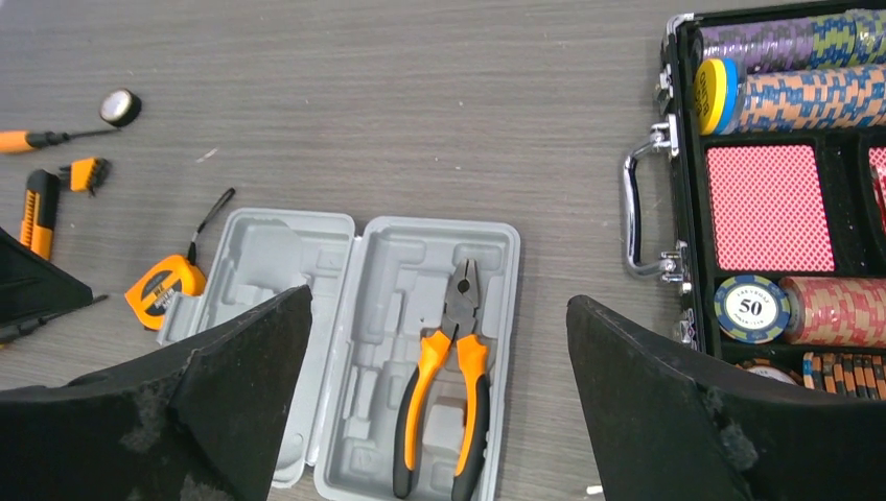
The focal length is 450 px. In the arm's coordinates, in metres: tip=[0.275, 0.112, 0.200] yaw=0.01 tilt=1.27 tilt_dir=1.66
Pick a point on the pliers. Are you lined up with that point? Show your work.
Pliers: at (463, 291)
Where the gripper would land if lowered vertically: (500, 366)
Offset right in the picture ~ -0.024 m
Offset up in the picture ~ 0.054 m
Picture right, in the arm's axes = (cos(yaw), sin(yaw)) = (cos(0.01), sin(0.01)) = (1.000, 0.010)
Picture up, in the arm's axes = (-sin(yaw), cos(yaw)) = (-0.010, 1.000)
Move = offset right * picture right + offset up * picture up = -0.024 * (1.000, 0.010) + 0.054 * (-0.010, 1.000) = (-0.025, 0.054) m
Goal = tip + move = (0.275, 0.112) + (-0.025, 0.054) = (0.250, 0.166) m
Length of the move = sqrt((-0.025)**2 + 0.054**2) = 0.060 m
Lined up (within 0.02 m)? 0.060 >= 0.02, so no
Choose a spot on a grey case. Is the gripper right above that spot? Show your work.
Grey case: at (376, 273)
Where the gripper would land if lowered vertically: (500, 366)
Offset right in the picture ~ -0.094 m
Offset up in the picture ~ 0.074 m
Picture right, in the arm's axes = (cos(yaw), sin(yaw)) = (cos(0.01), sin(0.01)) = (1.000, 0.010)
Picture up, in the arm's axes = (-sin(yaw), cos(yaw)) = (-0.010, 1.000)
Move = offset right * picture right + offset up * picture up = -0.094 * (1.000, 0.010) + 0.074 * (-0.010, 1.000) = (-0.095, 0.073) m
Goal = tip + move = (0.275, 0.112) + (-0.095, 0.073) = (0.180, 0.185) m
Length of the move = sqrt((-0.095)**2 + 0.073**2) = 0.120 m
Lined up (within 0.02 m)? 0.120 >= 0.02, so no
